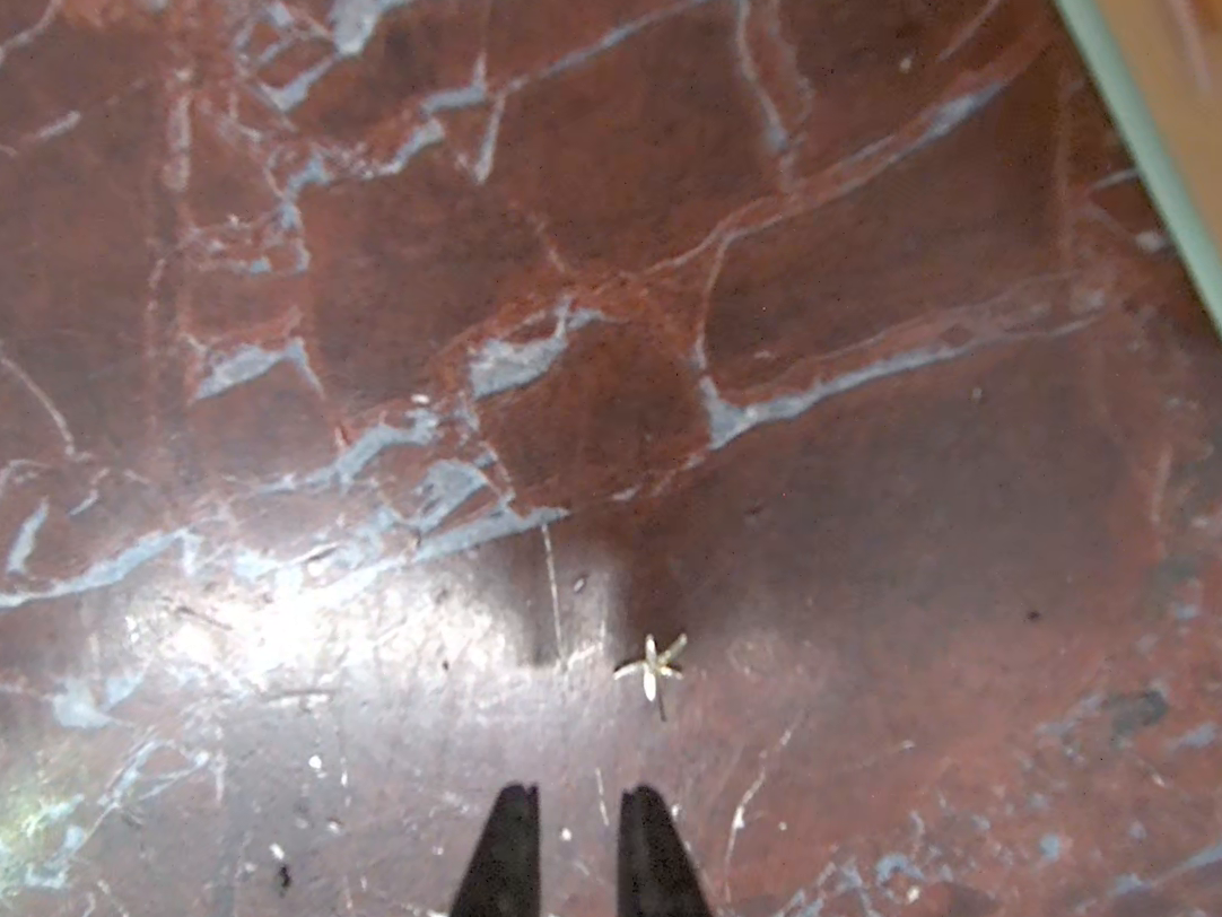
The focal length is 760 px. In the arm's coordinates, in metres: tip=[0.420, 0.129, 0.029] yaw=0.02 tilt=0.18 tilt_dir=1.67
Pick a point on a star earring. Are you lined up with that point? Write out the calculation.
Star earring: at (651, 666)
Spot straight below the gripper: (579, 709)
Gap right in the image ≈ 0.010 m
Gap up in the image ≈ 0.008 m
Image right, in the arm's axes = (cos(yaw), sin(yaw)) = (cos(0.02), sin(0.02)) = (1.000, 0.020)
Image up, in the arm's axes = (-sin(yaw), cos(yaw)) = (-0.020, 1.000)
Move = gap right * image right + gap up * image up = 0.010 * (1.000, 0.020) + 0.008 * (-0.020, 1.000) = (0.010, 0.008) m
New position = tip + move = (0.420, 0.129) + (0.010, 0.008) = (0.430, 0.137) m
Length of the move = sqrt(0.010^2 + 0.008^2) = 0.013 m
Lined up (within 0.02 m)? 0.013 < 0.02, so yes
